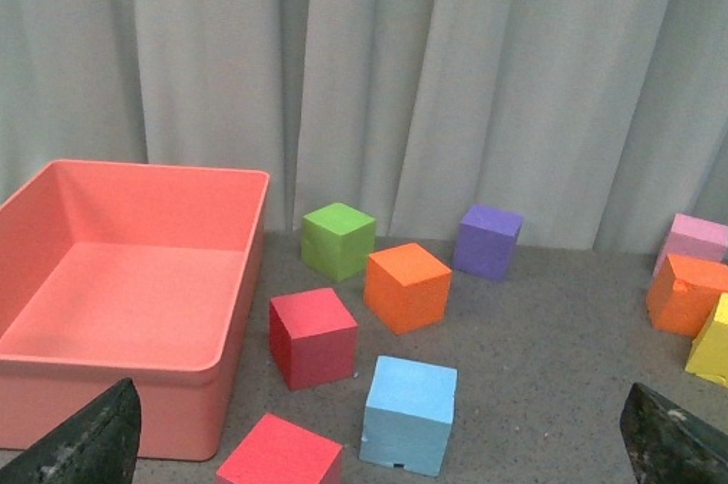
How much should the end effector move right or left, up or down, and forward or back to get to the red cube at [277, 483]?
[1] left by 38 millimetres, up by 207 millimetres, forward by 167 millimetres
[2] right by 38 millimetres, down by 207 millimetres, forward by 167 millimetres
[3] left by 38 millimetres, down by 207 millimetres, forward by 167 millimetres
[4] right by 38 millimetres, up by 207 millimetres, forward by 167 millimetres

[3]

